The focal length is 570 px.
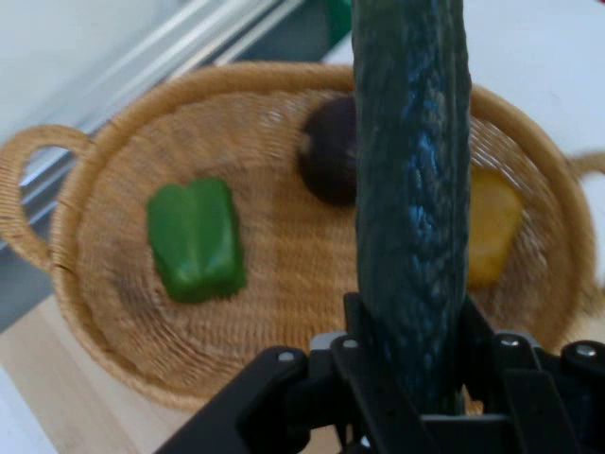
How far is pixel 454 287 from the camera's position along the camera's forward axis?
15.6cm

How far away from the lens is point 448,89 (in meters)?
0.152

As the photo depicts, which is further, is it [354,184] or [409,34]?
[354,184]

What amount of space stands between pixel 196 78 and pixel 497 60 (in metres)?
0.279

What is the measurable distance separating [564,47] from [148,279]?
0.424 meters

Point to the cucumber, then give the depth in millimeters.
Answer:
[412, 200], 151 millimeters

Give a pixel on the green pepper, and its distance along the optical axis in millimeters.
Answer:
(196,237), 388 millimeters

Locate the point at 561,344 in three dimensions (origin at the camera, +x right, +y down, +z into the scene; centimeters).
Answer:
(15.0, 6.9, 33.5)

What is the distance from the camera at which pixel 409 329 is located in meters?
0.154

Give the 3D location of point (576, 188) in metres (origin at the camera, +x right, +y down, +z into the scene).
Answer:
(0.181, -0.025, 0.382)

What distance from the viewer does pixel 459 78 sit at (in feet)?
0.515

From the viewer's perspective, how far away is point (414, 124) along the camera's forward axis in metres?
0.151

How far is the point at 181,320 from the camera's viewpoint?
420 mm

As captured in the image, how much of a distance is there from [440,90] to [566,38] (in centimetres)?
46.1

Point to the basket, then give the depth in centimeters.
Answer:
[113,312], 40.7 centimeters

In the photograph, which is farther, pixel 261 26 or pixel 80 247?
pixel 261 26

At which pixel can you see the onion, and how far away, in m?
(328,164), 0.409 m

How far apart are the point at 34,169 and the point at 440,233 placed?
461 mm

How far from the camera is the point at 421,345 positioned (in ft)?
0.504

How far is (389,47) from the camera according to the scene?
0.497ft

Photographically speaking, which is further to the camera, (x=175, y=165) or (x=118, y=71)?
(x=118, y=71)

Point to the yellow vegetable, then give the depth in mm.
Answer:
(491,232), 387 mm
